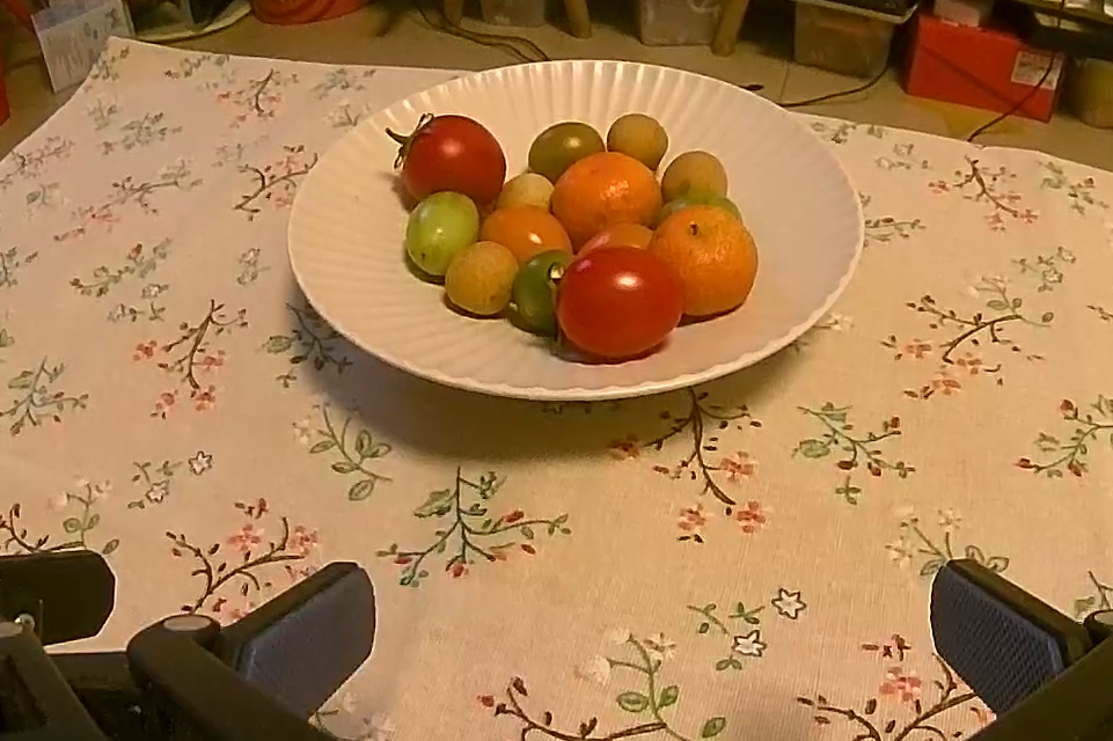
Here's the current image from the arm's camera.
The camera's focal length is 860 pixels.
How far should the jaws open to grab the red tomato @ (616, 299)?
The real-world width of the red tomato @ (616, 299) is close to 37 millimetres.

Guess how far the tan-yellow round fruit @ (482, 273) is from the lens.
The tan-yellow round fruit @ (482, 273) sits 281 millimetres from the camera.

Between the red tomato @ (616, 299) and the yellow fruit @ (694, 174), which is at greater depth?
In this photo, of the red tomato @ (616, 299) and the yellow fruit @ (694, 174), the more distant one is the yellow fruit.

